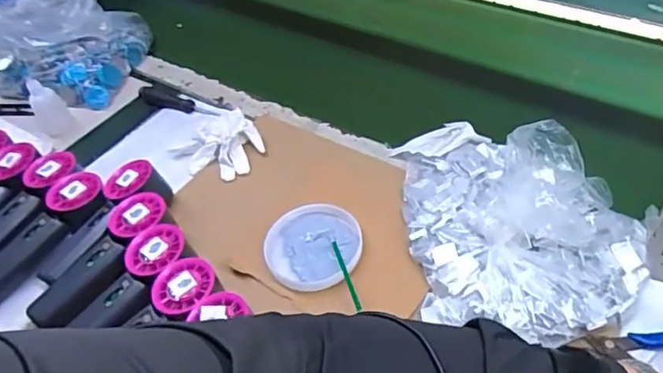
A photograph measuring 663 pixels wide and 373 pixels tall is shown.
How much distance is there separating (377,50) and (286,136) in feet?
0.792

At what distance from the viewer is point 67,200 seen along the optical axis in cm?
64.6

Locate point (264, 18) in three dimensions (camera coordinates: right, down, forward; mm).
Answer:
(-122, -312, 1012)

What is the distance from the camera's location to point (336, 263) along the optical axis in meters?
0.595

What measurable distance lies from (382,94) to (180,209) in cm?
36.9

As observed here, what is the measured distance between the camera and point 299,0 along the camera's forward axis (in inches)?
40.70

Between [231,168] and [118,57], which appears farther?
[118,57]

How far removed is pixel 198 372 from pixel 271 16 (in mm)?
840

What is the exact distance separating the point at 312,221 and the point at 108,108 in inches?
16.41

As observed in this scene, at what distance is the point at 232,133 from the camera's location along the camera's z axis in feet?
2.315

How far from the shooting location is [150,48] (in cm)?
93.4

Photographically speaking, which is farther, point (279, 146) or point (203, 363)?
point (279, 146)

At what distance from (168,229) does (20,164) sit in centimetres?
24.6

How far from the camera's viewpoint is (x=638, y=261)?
1.644ft

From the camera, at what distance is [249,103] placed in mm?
804

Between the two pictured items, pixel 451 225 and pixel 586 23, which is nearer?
pixel 451 225

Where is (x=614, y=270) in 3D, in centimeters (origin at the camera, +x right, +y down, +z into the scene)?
(26.3, 7.9, 48.8)

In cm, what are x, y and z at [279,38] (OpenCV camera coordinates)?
(-8.8, -25.8, 95.1)

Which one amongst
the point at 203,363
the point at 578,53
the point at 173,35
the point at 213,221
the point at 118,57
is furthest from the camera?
the point at 173,35

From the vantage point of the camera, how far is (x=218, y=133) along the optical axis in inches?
28.10

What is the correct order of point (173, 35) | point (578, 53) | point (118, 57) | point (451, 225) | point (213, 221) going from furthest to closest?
point (173, 35)
point (118, 57)
point (578, 53)
point (213, 221)
point (451, 225)

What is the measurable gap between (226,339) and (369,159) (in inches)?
16.65

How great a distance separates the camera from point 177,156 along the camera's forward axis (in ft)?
2.444
